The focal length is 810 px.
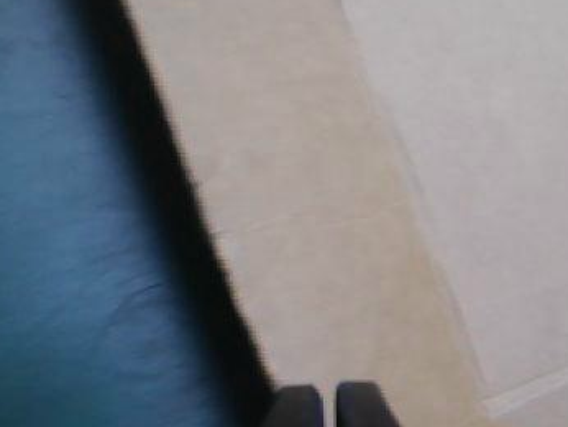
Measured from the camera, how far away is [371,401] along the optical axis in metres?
0.108

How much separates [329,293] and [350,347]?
0.020 meters

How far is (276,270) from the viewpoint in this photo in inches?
10.97

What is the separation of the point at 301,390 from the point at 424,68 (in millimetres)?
221

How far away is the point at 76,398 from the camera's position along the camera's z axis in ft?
0.848

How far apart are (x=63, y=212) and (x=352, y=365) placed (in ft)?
0.360

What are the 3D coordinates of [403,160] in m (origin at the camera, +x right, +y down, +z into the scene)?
(0.045, -0.020, 0.303)

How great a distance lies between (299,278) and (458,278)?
0.212 feet

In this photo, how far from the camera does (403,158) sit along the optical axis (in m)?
0.303

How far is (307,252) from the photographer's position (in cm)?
28.4

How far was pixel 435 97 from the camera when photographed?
0.312 metres

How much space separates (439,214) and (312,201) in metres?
0.052

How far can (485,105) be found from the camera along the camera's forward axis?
31.9 centimetres

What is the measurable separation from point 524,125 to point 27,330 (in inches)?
7.96

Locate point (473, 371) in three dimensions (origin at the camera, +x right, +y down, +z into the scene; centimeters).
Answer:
(7.1, 5.9, 30.0)

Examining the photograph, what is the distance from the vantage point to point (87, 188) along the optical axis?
0.878ft

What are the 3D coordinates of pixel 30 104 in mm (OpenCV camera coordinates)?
(-81, -35, 265)

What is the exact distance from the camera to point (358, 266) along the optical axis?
0.951ft
